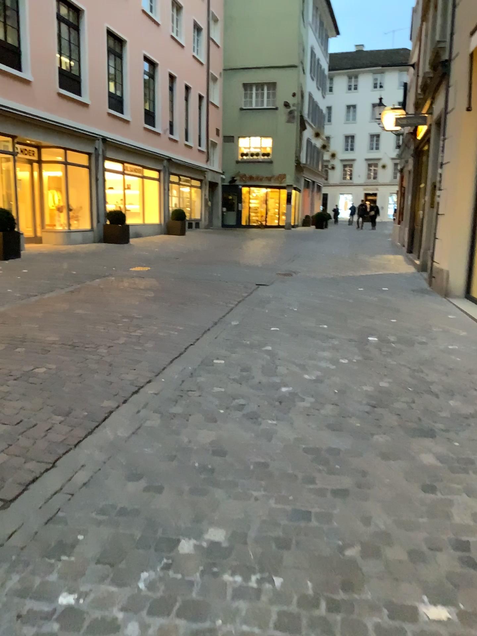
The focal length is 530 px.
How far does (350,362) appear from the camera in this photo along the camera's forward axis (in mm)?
4430

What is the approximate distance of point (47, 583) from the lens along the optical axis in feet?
5.90

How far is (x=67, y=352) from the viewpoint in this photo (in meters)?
4.46

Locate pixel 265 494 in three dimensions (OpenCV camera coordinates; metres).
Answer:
(0.13, 0.82, 2.37)

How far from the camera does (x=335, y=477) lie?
2.52 metres

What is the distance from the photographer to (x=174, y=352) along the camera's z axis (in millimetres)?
4680

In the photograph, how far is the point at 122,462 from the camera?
2668 mm

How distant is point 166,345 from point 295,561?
3.17 metres

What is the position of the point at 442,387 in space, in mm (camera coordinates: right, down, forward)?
(1466, 548, 3789)

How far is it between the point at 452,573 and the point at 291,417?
151 cm

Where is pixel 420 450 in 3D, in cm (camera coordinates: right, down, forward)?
(97, 74, 281)

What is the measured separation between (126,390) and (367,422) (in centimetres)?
166

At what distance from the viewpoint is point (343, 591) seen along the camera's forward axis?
175 cm

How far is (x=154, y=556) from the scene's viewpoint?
1941mm

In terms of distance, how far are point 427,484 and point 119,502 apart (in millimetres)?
1403

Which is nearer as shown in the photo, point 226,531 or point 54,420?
point 226,531

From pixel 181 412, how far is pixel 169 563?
1.48 metres

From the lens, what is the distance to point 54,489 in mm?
2406

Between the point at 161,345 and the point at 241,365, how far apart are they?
0.91m
